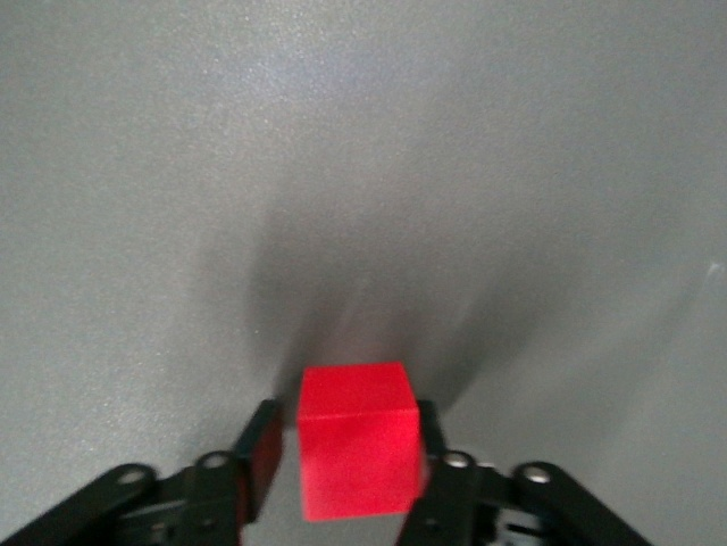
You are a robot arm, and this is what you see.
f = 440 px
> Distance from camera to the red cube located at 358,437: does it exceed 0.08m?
yes
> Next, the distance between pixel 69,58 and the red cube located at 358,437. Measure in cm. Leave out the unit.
14.0
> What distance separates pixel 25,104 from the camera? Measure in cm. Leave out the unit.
13.1
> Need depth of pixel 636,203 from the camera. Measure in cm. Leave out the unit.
15.0
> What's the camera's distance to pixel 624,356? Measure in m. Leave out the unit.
0.161
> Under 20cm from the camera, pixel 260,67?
yes
